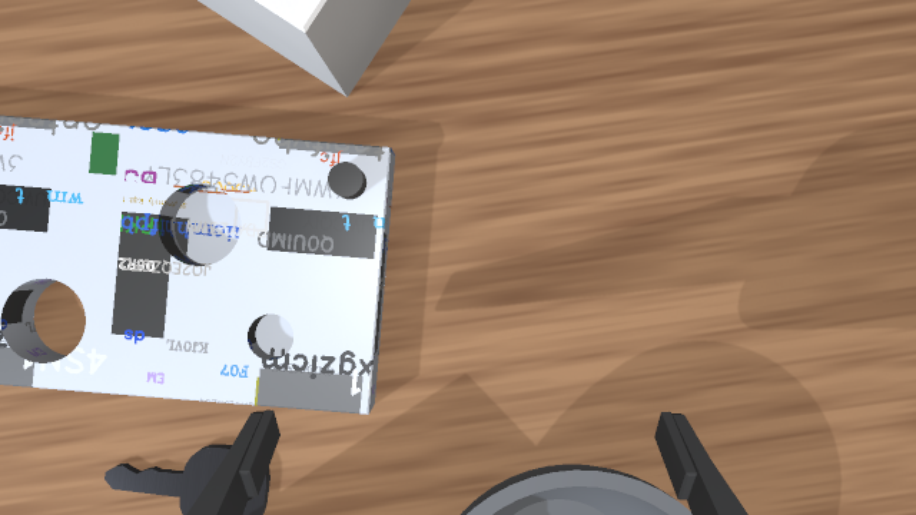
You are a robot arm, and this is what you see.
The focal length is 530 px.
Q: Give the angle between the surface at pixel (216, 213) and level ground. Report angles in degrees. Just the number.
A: 0
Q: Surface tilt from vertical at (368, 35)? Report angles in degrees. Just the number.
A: 0
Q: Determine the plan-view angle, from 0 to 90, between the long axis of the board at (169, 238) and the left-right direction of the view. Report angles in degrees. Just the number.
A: 5
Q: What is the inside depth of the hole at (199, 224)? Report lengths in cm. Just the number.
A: 1
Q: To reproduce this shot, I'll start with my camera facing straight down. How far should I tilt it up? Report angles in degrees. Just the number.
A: 1
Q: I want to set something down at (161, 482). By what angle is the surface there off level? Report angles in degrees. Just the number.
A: 0
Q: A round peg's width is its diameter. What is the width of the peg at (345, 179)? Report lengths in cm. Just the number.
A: 1
